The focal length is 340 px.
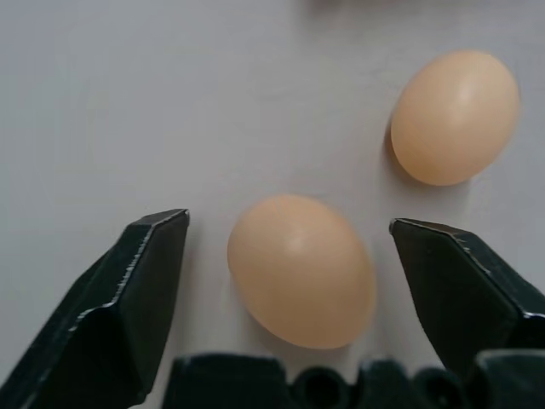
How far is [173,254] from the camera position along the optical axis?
87 millimetres

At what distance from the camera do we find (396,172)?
0.132 m

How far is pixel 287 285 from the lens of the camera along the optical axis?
86 millimetres

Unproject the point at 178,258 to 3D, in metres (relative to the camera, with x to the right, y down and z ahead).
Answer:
(-0.025, 0.015, 0.094)

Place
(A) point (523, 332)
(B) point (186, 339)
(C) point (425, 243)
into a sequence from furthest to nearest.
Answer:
(B) point (186, 339) > (C) point (425, 243) > (A) point (523, 332)

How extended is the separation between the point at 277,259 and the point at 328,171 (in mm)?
54

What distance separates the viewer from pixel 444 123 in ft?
0.347

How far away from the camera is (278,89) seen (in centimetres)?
13.6

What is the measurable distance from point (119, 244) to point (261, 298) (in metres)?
0.040

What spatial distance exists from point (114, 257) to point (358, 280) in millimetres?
61

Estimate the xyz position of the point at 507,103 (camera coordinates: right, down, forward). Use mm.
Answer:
(75, -32, 104)

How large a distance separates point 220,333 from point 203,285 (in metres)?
0.017

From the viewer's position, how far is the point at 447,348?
7.3cm

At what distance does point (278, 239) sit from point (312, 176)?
4.6 centimetres

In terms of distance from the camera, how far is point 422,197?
0.424 ft

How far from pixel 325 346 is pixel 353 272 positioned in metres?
0.022

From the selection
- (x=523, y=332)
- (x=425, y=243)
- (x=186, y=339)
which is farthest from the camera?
(x=186, y=339)

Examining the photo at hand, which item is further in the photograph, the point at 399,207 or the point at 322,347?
the point at 399,207

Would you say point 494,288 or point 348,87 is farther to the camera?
point 348,87

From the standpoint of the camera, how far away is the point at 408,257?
0.093 meters

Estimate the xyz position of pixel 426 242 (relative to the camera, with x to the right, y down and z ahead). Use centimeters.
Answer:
(3.9, 0.9, 8.2)

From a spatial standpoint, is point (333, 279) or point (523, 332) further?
point (333, 279)

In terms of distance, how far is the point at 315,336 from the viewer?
89 mm
